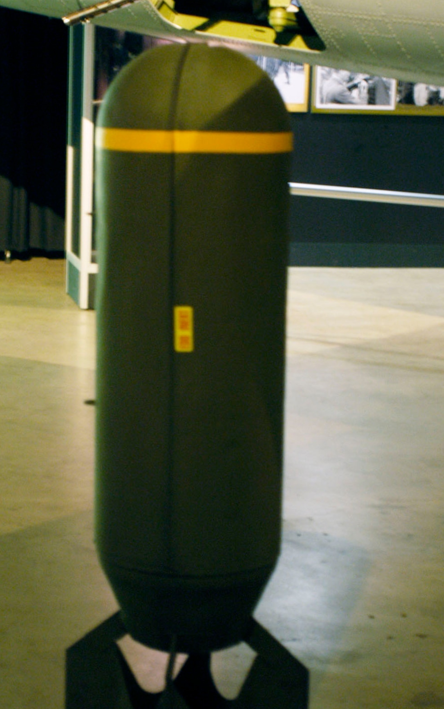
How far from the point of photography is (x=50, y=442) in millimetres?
3826

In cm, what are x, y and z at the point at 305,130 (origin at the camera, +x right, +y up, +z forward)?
(75, 201, 914)

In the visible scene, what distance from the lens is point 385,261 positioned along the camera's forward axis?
30.3ft

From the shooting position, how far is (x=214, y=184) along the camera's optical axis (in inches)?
64.1

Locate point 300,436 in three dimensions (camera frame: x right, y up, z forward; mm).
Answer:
(315, -328, 4051)

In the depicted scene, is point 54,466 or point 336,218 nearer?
point 54,466

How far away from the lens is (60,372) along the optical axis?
4.88 metres

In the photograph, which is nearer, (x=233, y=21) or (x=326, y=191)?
(x=233, y=21)

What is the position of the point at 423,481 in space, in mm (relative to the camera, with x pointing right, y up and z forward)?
(710, -448, 3548)

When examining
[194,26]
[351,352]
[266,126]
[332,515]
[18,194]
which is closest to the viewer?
[266,126]

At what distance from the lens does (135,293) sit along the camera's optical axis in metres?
1.68

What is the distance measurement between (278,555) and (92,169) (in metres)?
4.71

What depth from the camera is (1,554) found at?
110 inches

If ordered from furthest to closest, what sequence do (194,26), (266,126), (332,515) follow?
(194,26), (332,515), (266,126)

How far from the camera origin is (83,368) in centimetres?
498

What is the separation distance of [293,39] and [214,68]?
2852mm

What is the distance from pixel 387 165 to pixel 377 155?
13 centimetres

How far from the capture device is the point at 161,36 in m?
5.05

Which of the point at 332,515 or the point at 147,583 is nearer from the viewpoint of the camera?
the point at 147,583

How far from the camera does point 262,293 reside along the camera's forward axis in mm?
1705

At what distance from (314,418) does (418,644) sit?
6.48 feet

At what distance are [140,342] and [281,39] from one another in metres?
3.04

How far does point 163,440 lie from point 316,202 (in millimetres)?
7695
